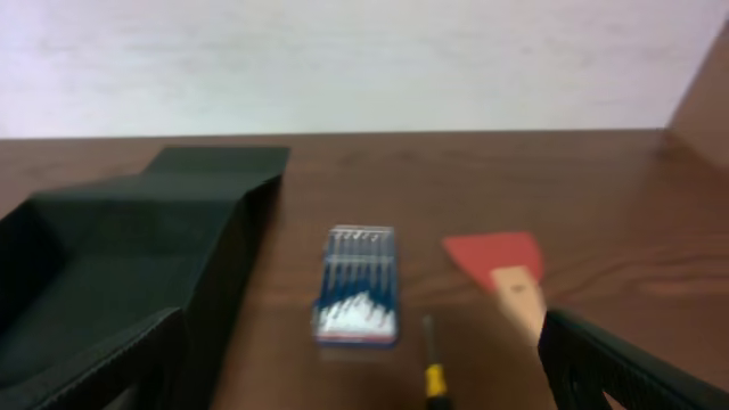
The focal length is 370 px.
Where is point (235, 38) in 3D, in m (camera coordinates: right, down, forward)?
(-0.172, -0.226, 0.501)

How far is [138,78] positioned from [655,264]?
69.1cm

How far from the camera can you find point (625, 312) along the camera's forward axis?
1.103 ft

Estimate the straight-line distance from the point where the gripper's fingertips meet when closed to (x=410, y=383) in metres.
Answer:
0.221

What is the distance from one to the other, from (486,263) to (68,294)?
405 mm

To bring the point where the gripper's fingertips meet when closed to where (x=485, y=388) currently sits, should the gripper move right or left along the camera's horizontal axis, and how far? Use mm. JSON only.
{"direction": "right", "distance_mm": 96}

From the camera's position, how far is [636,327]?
324 mm

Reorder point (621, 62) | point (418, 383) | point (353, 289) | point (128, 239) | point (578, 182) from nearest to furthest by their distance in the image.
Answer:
1. point (418, 383)
2. point (353, 289)
3. point (128, 239)
4. point (578, 182)
5. point (621, 62)

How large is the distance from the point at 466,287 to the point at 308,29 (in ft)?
1.277

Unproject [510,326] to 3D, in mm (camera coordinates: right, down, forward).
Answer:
(132, 109, 325)

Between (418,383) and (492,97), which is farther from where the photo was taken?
(492,97)

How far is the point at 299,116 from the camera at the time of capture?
22.78 inches

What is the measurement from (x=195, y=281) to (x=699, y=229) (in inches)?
21.20

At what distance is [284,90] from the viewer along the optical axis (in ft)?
1.807

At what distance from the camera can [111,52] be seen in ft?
1.659

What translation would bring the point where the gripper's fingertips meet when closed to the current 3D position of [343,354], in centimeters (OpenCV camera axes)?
(-1.5, 9.0, 21.0)

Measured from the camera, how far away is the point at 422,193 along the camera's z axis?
1.571 feet

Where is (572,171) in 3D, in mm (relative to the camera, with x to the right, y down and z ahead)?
(299, -46, 521)

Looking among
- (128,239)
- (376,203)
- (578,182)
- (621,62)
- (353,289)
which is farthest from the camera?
(621,62)

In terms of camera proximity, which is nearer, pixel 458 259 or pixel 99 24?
pixel 458 259

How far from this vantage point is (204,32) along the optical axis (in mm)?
494

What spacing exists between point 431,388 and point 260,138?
44.8cm

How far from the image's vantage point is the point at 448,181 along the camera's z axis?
1.640ft

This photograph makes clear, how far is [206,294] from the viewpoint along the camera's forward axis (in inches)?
10.64

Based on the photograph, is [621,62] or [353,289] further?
[621,62]

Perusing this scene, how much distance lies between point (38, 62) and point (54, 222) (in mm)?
308

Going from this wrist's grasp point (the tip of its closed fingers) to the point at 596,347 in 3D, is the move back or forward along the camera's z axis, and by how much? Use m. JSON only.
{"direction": "back", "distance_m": 0.021}
